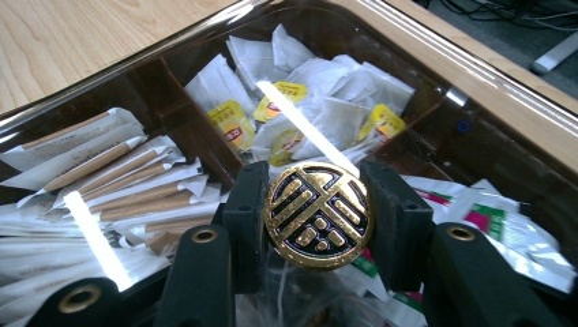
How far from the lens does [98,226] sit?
0.14 metres

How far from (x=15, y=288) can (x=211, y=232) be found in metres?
0.11

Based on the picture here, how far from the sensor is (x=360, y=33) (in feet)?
0.68

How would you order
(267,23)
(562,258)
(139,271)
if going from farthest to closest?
(267,23), (562,258), (139,271)

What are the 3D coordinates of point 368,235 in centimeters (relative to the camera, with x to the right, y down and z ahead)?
(2.2, 2.0, 8.2)

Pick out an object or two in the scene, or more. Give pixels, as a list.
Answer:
- clear lid [87,225]

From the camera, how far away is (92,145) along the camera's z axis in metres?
0.16

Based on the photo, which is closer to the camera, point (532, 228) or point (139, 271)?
point (139, 271)

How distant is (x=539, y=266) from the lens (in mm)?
134

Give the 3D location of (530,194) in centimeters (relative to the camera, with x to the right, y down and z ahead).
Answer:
(13.8, 1.8, 16.7)

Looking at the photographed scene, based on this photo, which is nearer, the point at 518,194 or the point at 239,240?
the point at 239,240

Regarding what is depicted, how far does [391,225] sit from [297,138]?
10.2cm

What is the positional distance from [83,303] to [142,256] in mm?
78

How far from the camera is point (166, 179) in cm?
15.8

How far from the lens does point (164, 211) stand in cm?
14.0

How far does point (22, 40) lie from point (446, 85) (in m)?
0.35

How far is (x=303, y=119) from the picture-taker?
0.557 feet

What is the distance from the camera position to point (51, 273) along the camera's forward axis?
12.1 cm
